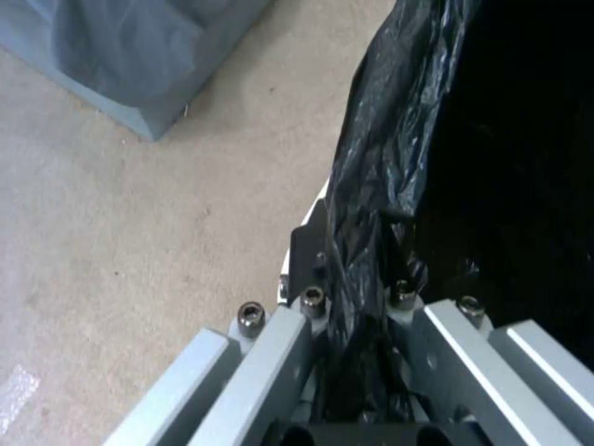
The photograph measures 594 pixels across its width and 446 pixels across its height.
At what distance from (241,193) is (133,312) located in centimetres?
21.9

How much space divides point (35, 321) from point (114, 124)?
30.6 cm

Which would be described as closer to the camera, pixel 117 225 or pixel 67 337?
pixel 67 337

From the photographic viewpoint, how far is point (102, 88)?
421 mm

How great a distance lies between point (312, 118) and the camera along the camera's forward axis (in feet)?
1.948

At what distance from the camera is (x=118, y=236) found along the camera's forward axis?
1.668 ft

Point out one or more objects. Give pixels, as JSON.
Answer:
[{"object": "black bag liner", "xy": [370, 205]}]

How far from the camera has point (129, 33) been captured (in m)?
0.392

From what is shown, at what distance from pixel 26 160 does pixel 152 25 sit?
39.6 centimetres

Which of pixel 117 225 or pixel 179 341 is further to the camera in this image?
pixel 117 225

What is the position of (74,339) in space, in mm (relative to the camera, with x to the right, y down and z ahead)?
(-327, 126, 442)

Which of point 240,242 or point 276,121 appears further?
point 276,121

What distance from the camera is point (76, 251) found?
50.1 cm

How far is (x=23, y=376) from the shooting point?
424 mm

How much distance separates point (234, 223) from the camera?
511 mm

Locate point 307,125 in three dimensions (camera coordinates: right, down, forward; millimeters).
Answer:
(22, -145, 589)

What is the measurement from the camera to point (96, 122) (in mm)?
614

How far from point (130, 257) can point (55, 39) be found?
9.67 inches
